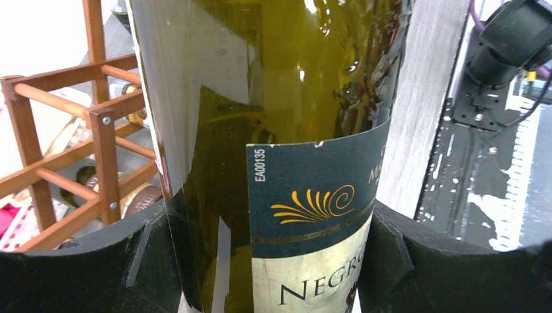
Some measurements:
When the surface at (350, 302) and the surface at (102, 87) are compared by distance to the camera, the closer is the surface at (350, 302).
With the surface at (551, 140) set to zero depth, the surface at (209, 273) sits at -13.2 in.
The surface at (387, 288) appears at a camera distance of 3.4 in.
